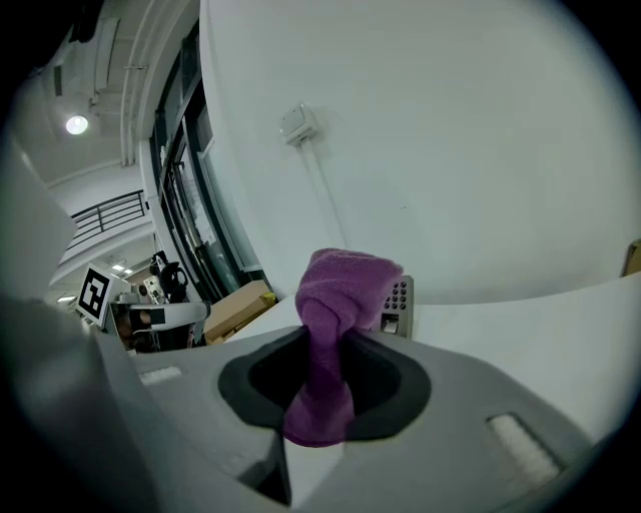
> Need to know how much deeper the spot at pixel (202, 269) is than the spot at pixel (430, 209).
1.661m
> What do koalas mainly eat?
Eucalyptus leaves
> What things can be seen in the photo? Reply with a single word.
Cloth
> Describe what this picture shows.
A gripper holds a purple cloth over a white surface beside a white wall, with cardboard boxes, a black-and-white square marker and tall dark-framed windows or doors off to the left.
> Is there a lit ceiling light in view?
Yes, at the upper left.
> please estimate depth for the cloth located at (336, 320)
0.096m
